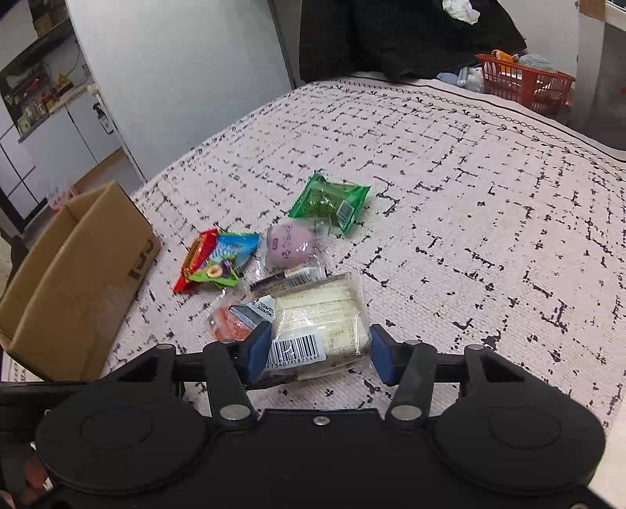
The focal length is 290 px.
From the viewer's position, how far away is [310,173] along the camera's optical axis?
0.32m

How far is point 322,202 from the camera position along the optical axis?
0.24 metres

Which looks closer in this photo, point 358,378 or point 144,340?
point 358,378

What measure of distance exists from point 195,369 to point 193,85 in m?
1.44

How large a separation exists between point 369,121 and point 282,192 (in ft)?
0.54

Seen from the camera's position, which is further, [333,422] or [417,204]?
[417,204]

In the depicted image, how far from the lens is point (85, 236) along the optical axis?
199 millimetres

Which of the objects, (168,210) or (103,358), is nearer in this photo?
(103,358)

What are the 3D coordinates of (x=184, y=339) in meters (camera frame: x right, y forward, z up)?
(-0.111, 0.211, -0.066)

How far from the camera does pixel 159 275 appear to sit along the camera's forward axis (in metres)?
0.27

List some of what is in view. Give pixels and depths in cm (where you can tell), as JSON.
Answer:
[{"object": "red bar", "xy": [194, 260], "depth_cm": 25.0}, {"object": "clear sandwich pack", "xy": [321, 324]}, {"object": "purple bun", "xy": [289, 244], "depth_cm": 22.5}]

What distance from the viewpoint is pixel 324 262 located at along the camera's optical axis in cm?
22.8

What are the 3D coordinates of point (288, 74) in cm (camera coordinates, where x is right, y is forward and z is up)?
(-18.8, 138.6, 101.9)

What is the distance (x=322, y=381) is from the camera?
165 mm

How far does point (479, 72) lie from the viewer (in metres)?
0.40

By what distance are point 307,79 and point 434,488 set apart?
644 millimetres

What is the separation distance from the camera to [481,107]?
331mm

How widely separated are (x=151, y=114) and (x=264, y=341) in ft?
4.52
